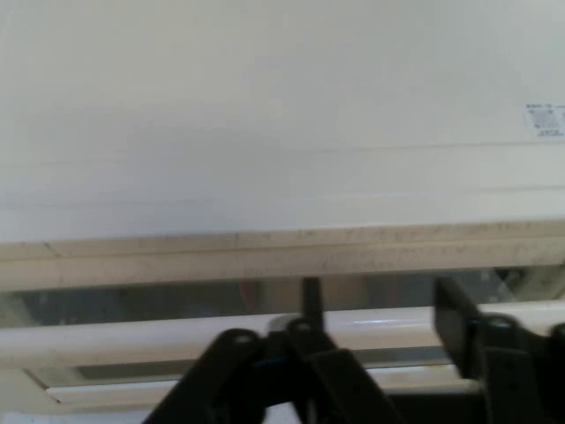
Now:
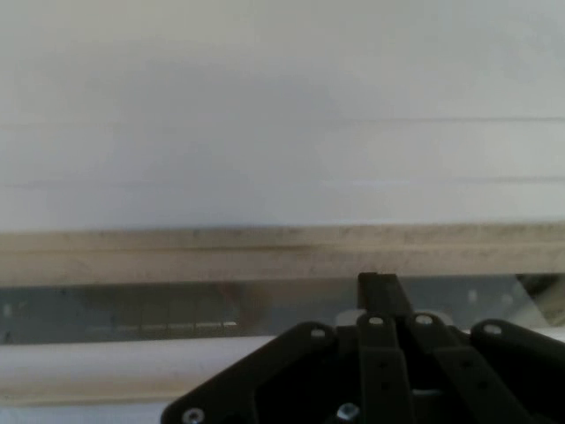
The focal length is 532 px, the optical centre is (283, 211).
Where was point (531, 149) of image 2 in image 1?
[493, 166]
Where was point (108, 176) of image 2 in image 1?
[167, 195]
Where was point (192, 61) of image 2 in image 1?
[225, 106]
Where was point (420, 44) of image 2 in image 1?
[404, 88]
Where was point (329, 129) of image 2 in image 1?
[335, 155]
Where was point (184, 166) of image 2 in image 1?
[224, 186]
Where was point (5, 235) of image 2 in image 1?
[94, 240]
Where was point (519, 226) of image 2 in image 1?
[484, 225]
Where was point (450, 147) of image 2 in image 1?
[429, 166]
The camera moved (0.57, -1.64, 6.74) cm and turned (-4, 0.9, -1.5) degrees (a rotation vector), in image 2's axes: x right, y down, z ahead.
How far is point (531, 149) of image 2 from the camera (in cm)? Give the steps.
Same point in image 1: (493, 166)
Lens distortion: small
With the camera's turn undone = (493, 166) rotated by (4, -0.9, 1.5) degrees = (487, 134)
Shift in x = 487 - 531 = -44 px
Pixels from centre = 487 - 283 = 204 px
Depth = (focal length * move right - pixels from centre * move ahead) / shift = (532 * 0.57 - 204 * 6.74) / (-44) = (303.24 - 1374.96) / (-44) = -1071.72 / (-44) = 24.4 cm
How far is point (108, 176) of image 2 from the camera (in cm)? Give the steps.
Same point in image 1: (167, 195)
Lens distortion: small
With the camera's turn undone = (167, 195) rotated by (4, -0.9, 1.5) degrees = (159, 154)
Shift in x = 159 - 108 = 51 px
Pixels from centre = 159 - 283 = -124 px
Depth = (focal length * move right - pixels from centre * move ahead) / shift = (532 * 0.57 - (-124) * 6.74) / 51 = (303.24 - (-835.76)) / 51 = 1139 / 51 = 22.3 cm
